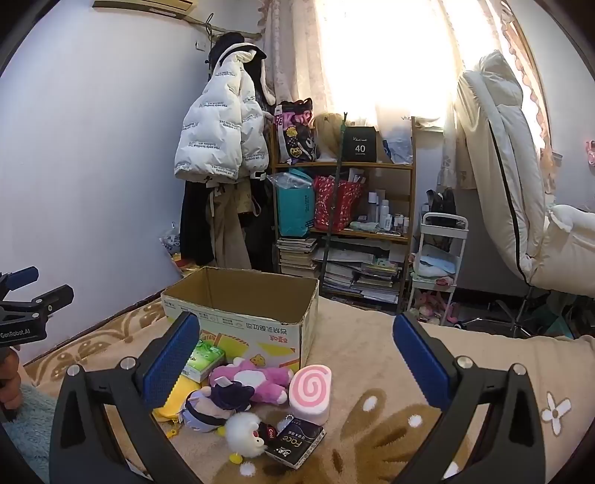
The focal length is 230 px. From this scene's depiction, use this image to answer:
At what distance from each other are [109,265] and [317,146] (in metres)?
1.282

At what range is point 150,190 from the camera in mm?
1093

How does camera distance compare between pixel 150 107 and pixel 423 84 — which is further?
pixel 150 107

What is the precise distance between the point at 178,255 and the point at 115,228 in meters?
0.405

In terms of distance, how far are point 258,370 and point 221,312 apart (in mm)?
98

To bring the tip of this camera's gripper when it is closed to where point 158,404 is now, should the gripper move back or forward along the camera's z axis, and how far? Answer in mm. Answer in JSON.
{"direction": "back", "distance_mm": 72}

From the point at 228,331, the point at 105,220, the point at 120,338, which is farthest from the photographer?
the point at 105,220

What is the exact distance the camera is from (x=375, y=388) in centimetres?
28.6

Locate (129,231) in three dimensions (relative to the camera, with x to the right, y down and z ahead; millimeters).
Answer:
(-920, -88, 1025)

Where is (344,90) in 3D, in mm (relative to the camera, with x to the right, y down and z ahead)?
(261, -838, 1002)

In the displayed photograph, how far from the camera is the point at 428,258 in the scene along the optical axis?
855 millimetres

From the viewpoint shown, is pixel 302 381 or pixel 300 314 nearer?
pixel 302 381

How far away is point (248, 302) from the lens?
0.458 metres

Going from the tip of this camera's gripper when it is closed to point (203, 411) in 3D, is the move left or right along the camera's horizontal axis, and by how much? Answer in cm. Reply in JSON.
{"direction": "left", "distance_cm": 10.7}

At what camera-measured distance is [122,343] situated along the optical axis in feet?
1.160

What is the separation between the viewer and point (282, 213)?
112.7 cm

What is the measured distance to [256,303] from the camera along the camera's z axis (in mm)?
453

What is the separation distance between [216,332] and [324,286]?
919 mm

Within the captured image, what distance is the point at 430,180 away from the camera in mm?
1029

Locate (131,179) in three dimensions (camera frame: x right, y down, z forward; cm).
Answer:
(-89.7, -36.9, 98.0)

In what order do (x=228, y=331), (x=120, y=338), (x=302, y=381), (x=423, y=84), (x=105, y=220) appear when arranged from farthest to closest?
(x=105, y=220) > (x=423, y=84) > (x=120, y=338) > (x=228, y=331) > (x=302, y=381)

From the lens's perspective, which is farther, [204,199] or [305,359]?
[204,199]

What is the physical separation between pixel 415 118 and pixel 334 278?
89.5cm

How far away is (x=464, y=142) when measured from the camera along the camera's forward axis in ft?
2.645

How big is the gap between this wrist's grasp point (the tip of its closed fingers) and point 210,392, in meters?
0.182

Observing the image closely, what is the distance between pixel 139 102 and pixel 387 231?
60.00 inches

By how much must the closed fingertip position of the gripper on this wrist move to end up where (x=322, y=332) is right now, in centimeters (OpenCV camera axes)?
(5.1, 13.1, 29.8)
